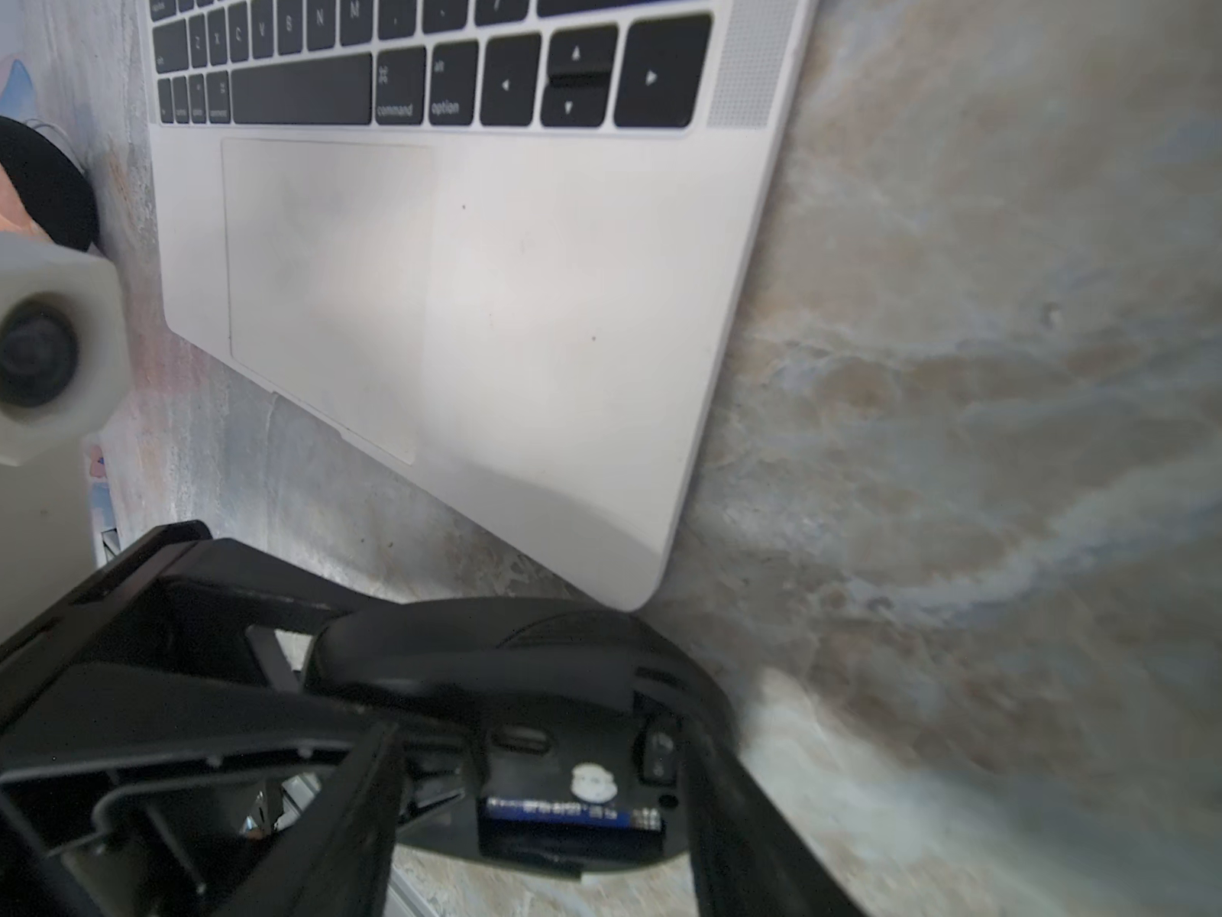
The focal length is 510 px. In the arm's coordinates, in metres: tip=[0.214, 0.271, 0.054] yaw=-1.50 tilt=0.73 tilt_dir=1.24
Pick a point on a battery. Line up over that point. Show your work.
Battery: at (570, 817)
Spot straight below the gripper: (589, 715)
Gap right in the image ≈ -0.005 m
Gap up in the image ≈ -0.027 m
Image right, in the arm's axes = (cos(yaw), sin(yaw)) = (cos(-1.50), sin(-1.50)) = (0.071, -0.997)
Image up, in the arm's axes = (-sin(yaw), cos(yaw)) = (0.997, 0.071)
Move = gap right × image right + gap up × image up = -0.005 × (0.071, -0.997) + (-0.027) × (0.997, 0.071) = (-0.027, 0.003) m
Goal = tip + move = (0.214, 0.271) + (-0.027, 0.003) = (0.187, 0.274) m
Distance to move = √((-0.027)² + 0.003²) = 0.027 m
Lined up already (within 0.02 m)? 0.027 ≥ 0.02, so no
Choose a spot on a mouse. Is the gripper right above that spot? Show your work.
Mouse: at (535, 660)
Spot straight below the gripper: (589, 715)
Gap right in the image ≈ -0.010 m
Gap up in the image ≈ 0.010 m
Image right, in the arm's axes = (cos(yaw), sin(yaw)) = (cos(-1.50), sin(-1.50)) = (0.071, -0.997)
Image up, in the arm's axes = (-sin(yaw), cos(yaw)) = (0.997, 0.071)
Move = gap right × image right + gap up × image up = -0.010 × (0.071, -0.997) + 0.010 × (0.997, 0.071) = (0.009, 0.011) m
Goal = tip + move = (0.214, 0.271) + (0.009, 0.011) = (0.223, 0.282) m
Distance to move = √(0.009² + 0.011²) = 0.014 m
Lined up (within 0.02 m)? 0.014 < 0.02, so yes
